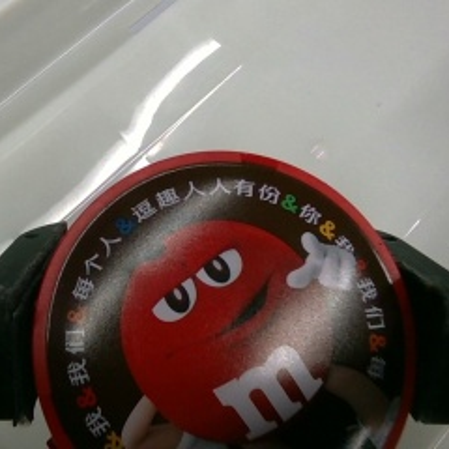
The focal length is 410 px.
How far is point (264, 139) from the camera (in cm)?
16.1
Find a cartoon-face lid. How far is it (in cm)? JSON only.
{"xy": [225, 330], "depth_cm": 6.7}
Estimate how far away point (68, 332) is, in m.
0.068
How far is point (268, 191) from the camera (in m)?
0.071
